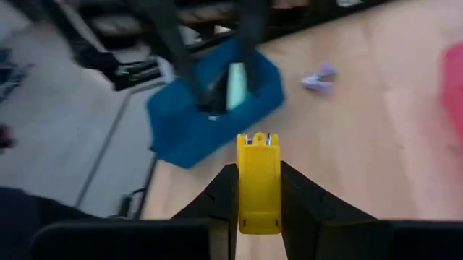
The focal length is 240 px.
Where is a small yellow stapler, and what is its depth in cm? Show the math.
Pixel: (258, 180)
Edge pixels: (258, 133), (259, 234)
Span in the image = √((259 − 258)² + (234 − 133)²) = 101 px
True span ≈ 3.9 cm
Depth = focal length × true span ÷ span in the image = 240 × 3.9 ÷ 101 = 9.3 cm
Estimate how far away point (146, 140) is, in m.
1.942
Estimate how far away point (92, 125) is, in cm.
248.8
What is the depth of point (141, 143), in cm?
194.9
